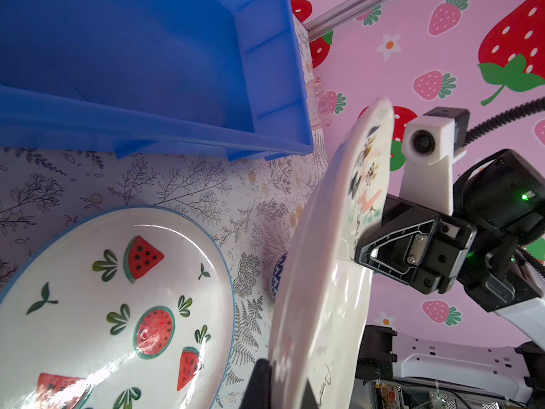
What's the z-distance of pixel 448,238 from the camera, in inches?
about 9.0 inches
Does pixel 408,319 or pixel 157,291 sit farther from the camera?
pixel 408,319
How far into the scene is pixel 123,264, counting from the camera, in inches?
about 8.2 inches
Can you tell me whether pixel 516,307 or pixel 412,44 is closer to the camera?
pixel 516,307
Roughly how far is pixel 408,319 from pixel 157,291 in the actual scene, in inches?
about 30.4 inches
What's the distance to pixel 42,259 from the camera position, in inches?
about 6.3 inches
